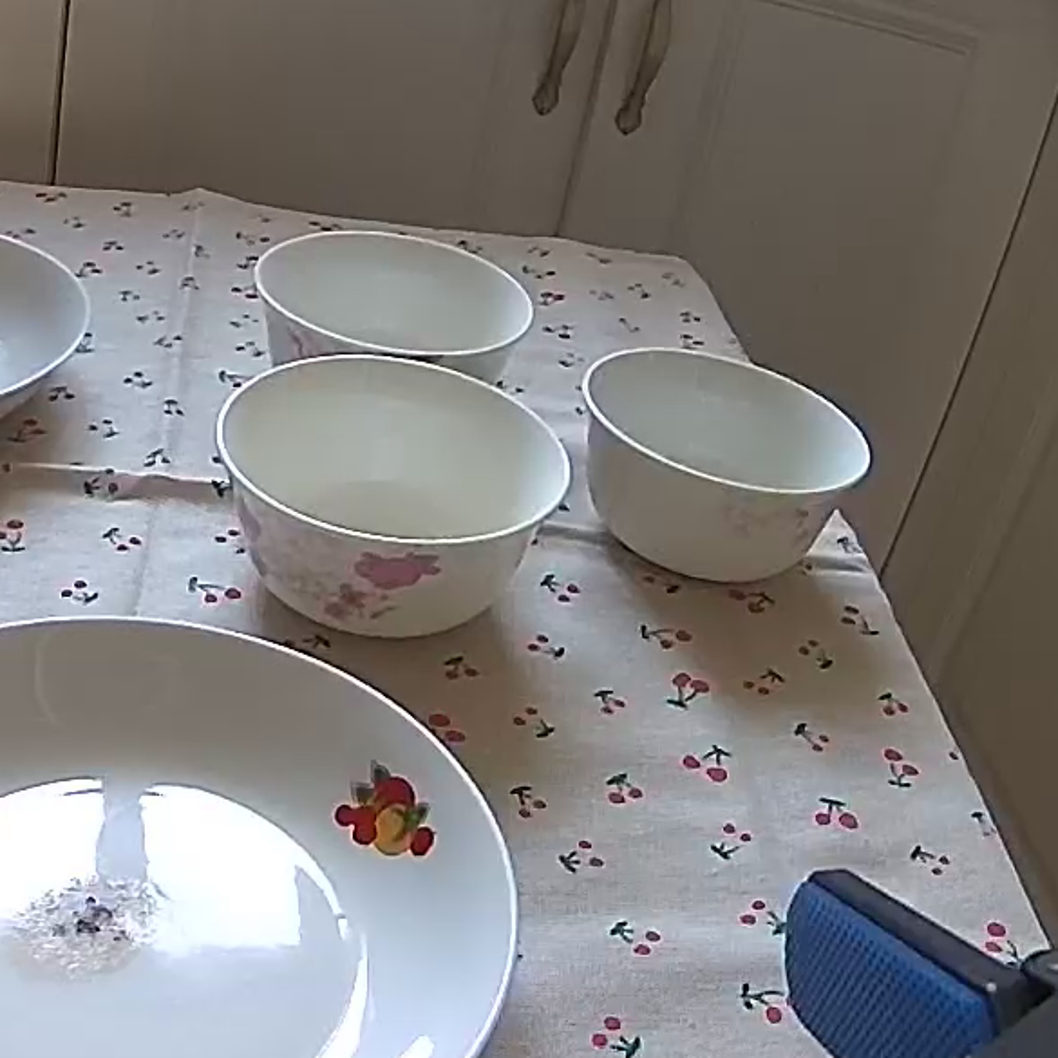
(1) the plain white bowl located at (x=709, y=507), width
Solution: about 8.9 cm
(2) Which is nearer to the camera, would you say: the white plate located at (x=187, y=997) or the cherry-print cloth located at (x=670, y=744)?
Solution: the white plate
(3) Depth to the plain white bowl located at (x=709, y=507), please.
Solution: about 43.8 cm
